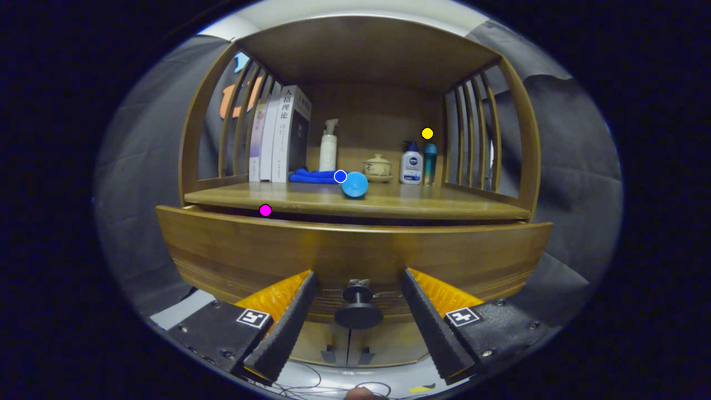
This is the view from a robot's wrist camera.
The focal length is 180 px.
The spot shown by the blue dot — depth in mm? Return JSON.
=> {"value_mm": 378}
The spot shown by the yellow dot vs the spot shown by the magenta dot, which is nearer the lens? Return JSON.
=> {"value": "spot shown by the magenta dot"}
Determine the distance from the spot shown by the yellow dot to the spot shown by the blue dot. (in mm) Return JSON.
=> {"value_mm": 332}
